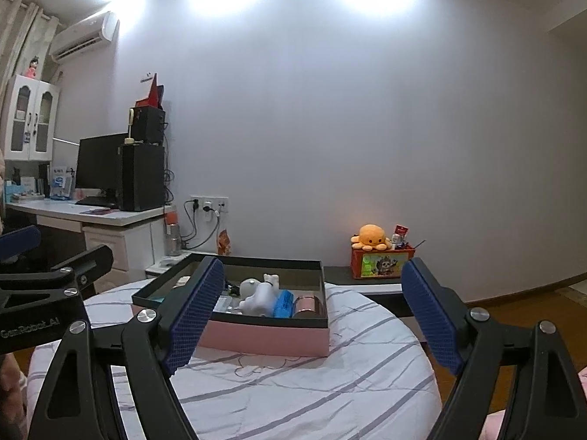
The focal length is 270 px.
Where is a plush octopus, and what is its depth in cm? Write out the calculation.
Position in the image: (370, 239)
Edges: (351, 237), (387, 237)
Size in pixels = 387 − 351 = 36 px
Real size ≈ 19.3 cm
Distance = focal length × real size / size in pixels = 270 × 19.3 / 36 = 144.8 cm
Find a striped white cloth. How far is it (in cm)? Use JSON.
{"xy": [370, 400], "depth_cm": 20.7}
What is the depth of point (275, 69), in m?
1.50
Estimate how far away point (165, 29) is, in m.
1.48
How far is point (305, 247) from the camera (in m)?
1.54
